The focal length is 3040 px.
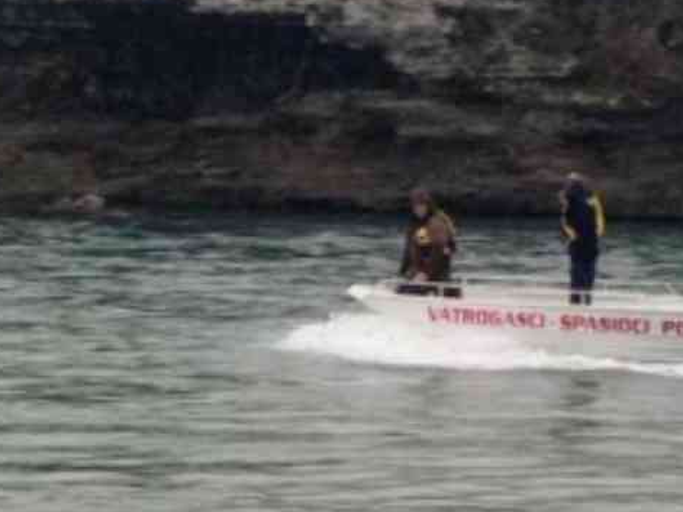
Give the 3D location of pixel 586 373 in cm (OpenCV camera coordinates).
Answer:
(272, 131, 3371)

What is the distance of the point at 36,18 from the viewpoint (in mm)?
60526

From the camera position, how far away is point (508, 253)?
4848 centimetres

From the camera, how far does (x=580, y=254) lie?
35.9m

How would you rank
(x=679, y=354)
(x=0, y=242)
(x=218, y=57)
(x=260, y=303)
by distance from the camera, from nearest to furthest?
1. (x=679, y=354)
2. (x=260, y=303)
3. (x=0, y=242)
4. (x=218, y=57)

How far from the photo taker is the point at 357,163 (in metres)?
57.9

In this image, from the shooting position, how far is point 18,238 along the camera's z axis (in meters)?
50.2

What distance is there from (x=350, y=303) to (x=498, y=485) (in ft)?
46.4

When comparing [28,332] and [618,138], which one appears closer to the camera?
[28,332]

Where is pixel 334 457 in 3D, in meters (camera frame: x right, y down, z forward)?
(-0.06, 1.80, 27.19)

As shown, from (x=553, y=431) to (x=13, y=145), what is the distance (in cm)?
3160

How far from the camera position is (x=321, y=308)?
40.1 meters

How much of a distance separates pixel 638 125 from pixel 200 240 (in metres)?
10.6

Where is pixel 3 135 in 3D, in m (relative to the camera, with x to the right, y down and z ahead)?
(-6.62, -2.36, 59.80)

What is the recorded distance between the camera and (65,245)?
49.0 meters

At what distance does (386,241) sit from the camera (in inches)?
2006

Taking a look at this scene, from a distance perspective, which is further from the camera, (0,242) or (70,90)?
(70,90)

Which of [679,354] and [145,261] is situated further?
[145,261]

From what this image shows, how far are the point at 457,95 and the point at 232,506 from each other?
111ft

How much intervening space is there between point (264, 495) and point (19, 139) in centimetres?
3504

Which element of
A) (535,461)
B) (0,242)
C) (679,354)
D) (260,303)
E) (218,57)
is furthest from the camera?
(218,57)

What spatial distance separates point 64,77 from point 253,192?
555 centimetres

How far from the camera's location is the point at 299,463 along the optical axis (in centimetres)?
2682
